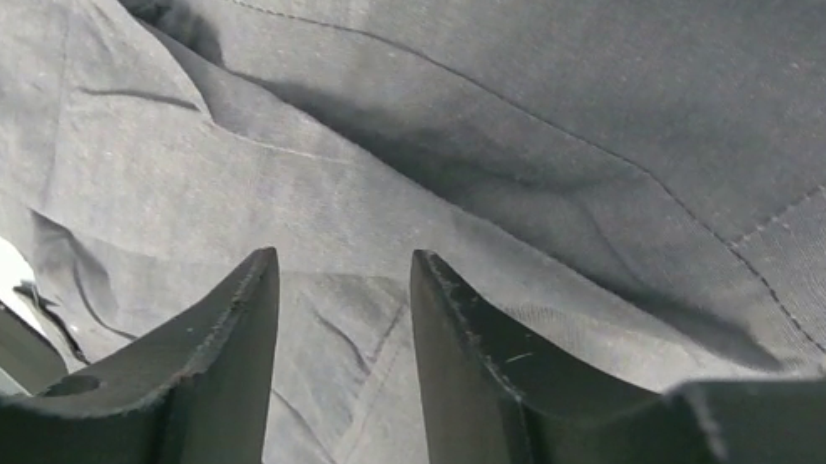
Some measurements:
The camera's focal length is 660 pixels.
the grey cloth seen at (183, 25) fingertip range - 0.100 metres
